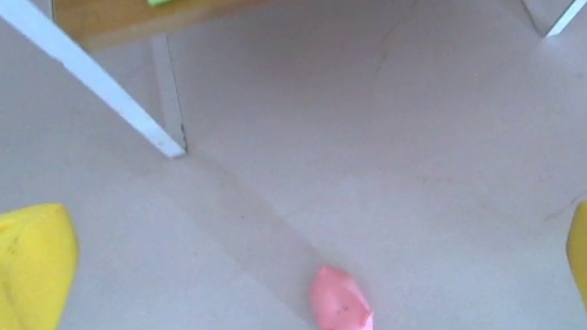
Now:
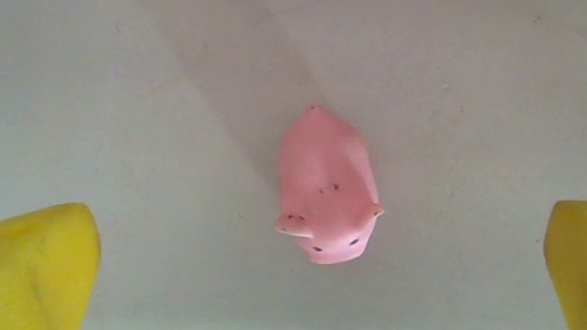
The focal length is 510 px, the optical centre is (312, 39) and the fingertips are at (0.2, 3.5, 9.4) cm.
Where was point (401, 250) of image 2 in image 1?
out of view
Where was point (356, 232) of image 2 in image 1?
[363, 329]
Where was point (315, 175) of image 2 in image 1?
[333, 304]
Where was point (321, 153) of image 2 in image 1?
[332, 291]
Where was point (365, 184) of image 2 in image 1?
[360, 301]
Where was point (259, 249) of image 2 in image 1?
out of view
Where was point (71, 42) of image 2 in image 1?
[169, 267]
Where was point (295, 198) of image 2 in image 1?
[326, 320]
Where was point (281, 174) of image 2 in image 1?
[314, 310]
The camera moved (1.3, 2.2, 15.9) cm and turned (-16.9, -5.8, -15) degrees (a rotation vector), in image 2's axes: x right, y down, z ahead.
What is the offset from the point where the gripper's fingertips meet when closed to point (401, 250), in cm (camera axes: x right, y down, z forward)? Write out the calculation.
In image 1: out of view, so can't triangulate
Depth ≈ 17.2 cm
Right of the camera = (x − centre x) × depth ÷ focal length = (401 − 312) × 17.2 ÷ 510 = 3.0 cm
Down from the camera = (y − centre y) × depth ÷ focal length = (250 − 39) × 17.2 ÷ 510 = 7.1 cm
From the fingertips = (right, down, depth) − fingertips = (3.0, 7.1, 17.2) − (0.2, 3.5, 9.4) = (2.8, 3.6, 7.8) cm
If I closed now, would that point be between the fingertips? no
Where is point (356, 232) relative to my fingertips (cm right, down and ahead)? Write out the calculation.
In image 1: (363, 329)
Lens distortion: too large to triangulate
Depth ≈ 15.0 cm
Right of the camera = (x − centre x) × depth ÷ focal length = (356 − 312) × 15.0 ÷ 510 = 1.3 cm
Down from the camera = (y − centre y) × depth ÷ focal length = (232 − 39) × 15.0 ÷ 510 = 5.7 cm
From the fingertips = (right, down, depth) − fingertips = (1.3, 5.7, 15.0) − (0.2, 3.5, 9.4) = (1.1, 2.2, 5.6) cm
If I closed now, would that point be between the fingertips? no
